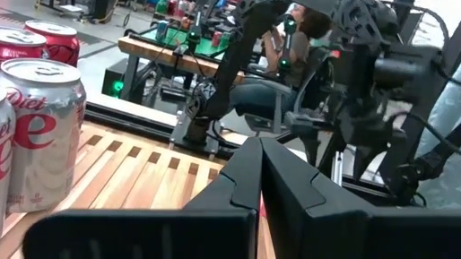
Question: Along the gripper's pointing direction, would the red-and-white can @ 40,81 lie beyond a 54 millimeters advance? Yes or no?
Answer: Yes

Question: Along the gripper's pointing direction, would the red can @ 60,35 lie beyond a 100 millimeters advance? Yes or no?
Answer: Yes

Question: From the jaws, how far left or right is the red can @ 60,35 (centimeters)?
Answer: Left 21.8 centimeters

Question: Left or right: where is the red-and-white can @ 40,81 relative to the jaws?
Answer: Left

